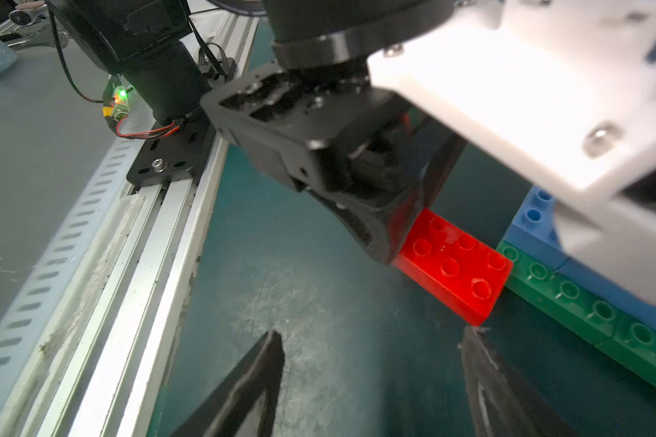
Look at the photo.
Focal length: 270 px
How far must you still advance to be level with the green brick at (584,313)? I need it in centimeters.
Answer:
4.5
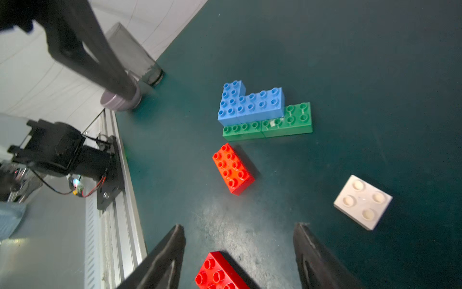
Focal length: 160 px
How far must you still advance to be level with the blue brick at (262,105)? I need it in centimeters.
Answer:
15.7
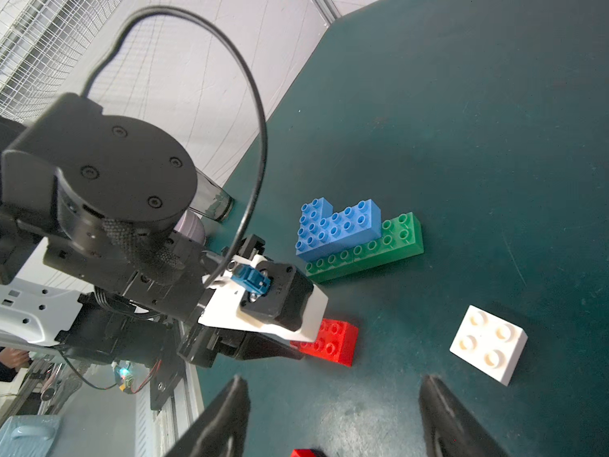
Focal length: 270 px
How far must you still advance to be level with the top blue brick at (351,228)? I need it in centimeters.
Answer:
17.9
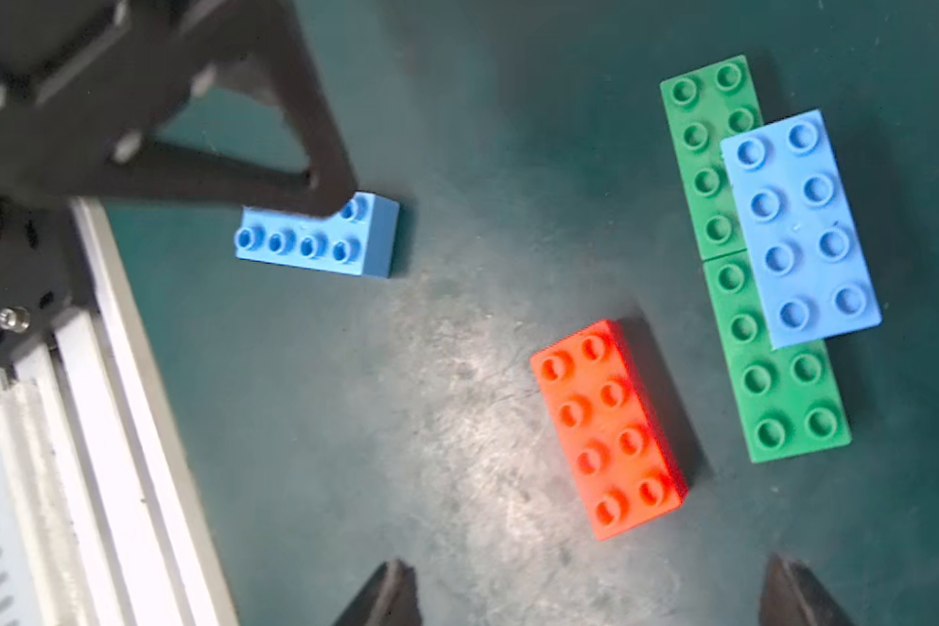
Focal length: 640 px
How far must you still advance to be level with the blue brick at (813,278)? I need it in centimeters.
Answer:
11.1
